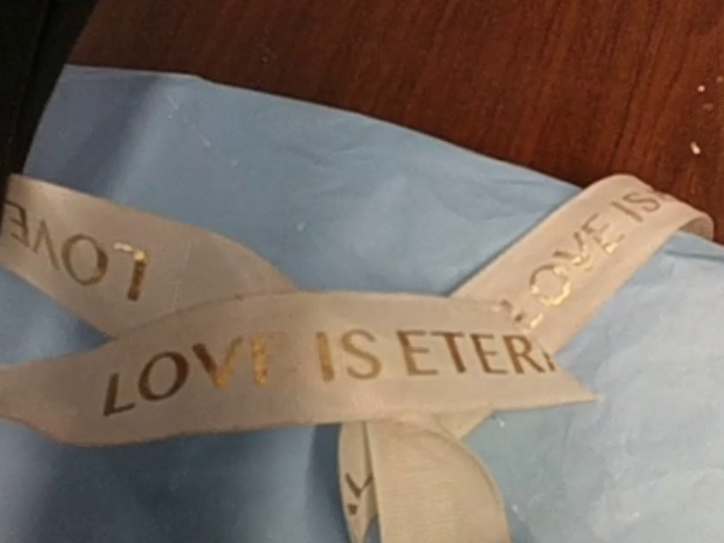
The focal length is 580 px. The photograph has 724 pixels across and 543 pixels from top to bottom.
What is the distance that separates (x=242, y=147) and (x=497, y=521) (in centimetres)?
12.6

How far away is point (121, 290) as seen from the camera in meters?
0.10

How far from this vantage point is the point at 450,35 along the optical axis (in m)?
0.20

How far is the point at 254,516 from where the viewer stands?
12.0cm

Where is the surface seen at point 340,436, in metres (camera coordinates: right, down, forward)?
(-0.005, 0.034, 0.118)

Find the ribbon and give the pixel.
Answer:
(335,359)

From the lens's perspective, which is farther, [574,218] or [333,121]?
[333,121]

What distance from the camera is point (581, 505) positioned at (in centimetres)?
10.6

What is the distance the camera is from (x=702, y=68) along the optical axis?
15.8cm

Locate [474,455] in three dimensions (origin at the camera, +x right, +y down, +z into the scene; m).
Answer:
(0.023, 0.038, 0.115)

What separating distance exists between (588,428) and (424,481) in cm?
3.6

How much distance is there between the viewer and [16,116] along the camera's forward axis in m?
0.07

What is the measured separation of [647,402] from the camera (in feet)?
0.36

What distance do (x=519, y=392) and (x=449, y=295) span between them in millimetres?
30

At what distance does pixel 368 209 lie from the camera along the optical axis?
5.89 inches

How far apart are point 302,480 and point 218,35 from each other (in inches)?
7.92

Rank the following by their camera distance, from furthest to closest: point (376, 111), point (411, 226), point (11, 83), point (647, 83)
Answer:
point (376, 111)
point (647, 83)
point (411, 226)
point (11, 83)

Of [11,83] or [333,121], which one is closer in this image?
[11,83]
